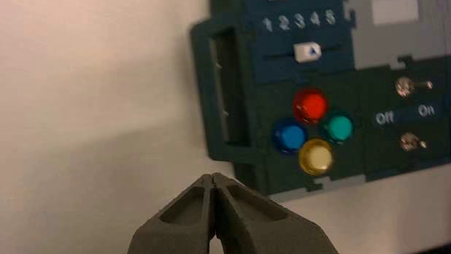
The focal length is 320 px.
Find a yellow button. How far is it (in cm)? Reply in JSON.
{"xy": [316, 156], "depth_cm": 28.3}
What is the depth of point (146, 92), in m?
0.336
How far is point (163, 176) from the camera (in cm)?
35.0
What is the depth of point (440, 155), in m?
0.314
